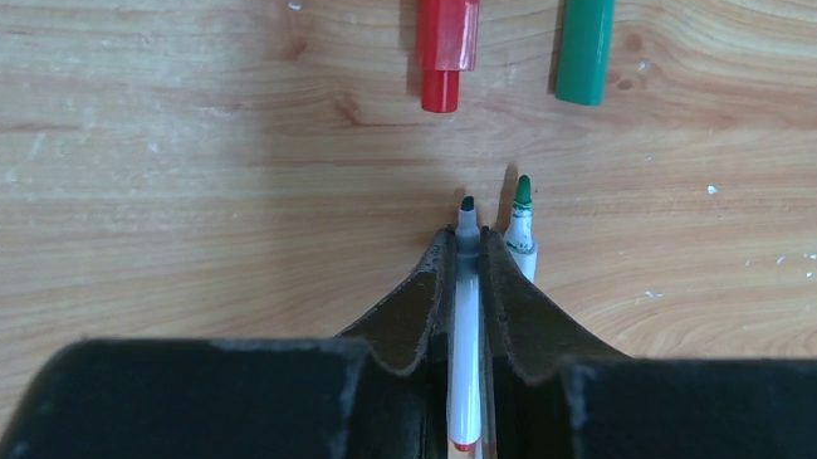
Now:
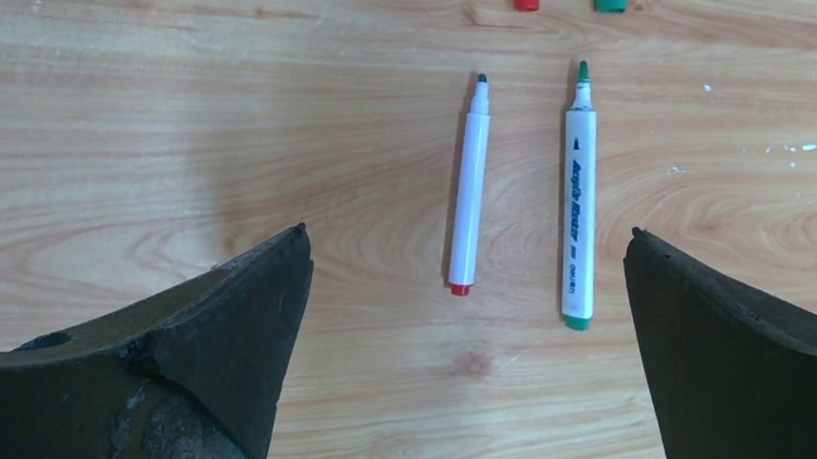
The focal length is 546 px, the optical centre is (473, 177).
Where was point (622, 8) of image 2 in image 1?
[596, 102]
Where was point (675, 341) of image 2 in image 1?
on the gripper
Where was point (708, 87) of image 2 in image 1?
[712, 188]
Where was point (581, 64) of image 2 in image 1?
[521, 179]
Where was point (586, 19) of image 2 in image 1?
[539, 107]
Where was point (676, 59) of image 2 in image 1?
[672, 155]
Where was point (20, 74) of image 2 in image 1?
out of view
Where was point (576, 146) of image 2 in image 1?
hidden
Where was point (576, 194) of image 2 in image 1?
hidden
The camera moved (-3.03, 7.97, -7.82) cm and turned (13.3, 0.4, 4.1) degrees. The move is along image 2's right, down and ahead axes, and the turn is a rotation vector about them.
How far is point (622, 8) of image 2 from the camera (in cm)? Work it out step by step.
Same point in image 1: (596, 102)
Lens distortion: small
Corrected for the turn = (596, 102) rotated by (-13.3, -0.4, -4.1) degrees = (590, 221)
Parallax in y = 221 - 8 = 213 px
Pixels from centre = 221 - 177 = 44 px
Depth = (focal length * move down - pixels from centre * move ahead) / parallax = (546 * 7.97 - 44 * (-7.82)) / 213 = (4351.62 - (-344.08)) / 213 = 4695.7 / 213 = 22.0 cm
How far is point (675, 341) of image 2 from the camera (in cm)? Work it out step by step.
Same point in image 1: it moves with the camera, so can't triangulate
Depth ≈ 11.3 cm
